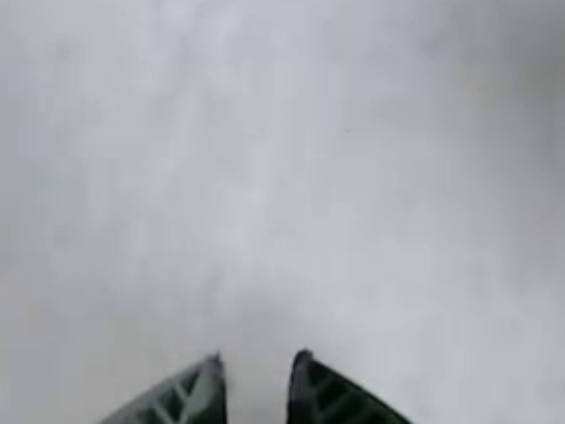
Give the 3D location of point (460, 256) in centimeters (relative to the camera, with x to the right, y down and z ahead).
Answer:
(3.0, 0.8, 15.1)

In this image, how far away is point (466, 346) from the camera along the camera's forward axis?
14.7 cm

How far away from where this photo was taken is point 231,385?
6.08 inches

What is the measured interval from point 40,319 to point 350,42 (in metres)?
0.08

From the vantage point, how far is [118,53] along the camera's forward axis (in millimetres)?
177

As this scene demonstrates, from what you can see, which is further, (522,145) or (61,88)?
(61,88)

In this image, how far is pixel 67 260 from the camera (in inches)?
6.62

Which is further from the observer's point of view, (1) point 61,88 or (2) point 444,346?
(1) point 61,88

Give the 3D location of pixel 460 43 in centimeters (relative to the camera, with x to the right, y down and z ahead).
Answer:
(3.2, -3.0, 16.0)

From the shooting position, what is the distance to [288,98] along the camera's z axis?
0.17 meters

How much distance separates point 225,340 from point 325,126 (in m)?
0.04

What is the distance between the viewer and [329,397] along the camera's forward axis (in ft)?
0.38

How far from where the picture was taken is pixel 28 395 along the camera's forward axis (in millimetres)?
163

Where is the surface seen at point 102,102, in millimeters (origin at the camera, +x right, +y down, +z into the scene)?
(-36, -22, 175)

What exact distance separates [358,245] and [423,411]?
30mm

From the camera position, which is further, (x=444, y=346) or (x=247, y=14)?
(x=247, y=14)

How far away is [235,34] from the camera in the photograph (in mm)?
172

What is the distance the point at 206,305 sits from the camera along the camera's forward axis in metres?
0.16

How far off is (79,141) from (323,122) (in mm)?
49

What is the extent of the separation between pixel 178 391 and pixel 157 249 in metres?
0.05

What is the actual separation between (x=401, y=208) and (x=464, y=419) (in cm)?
3.7
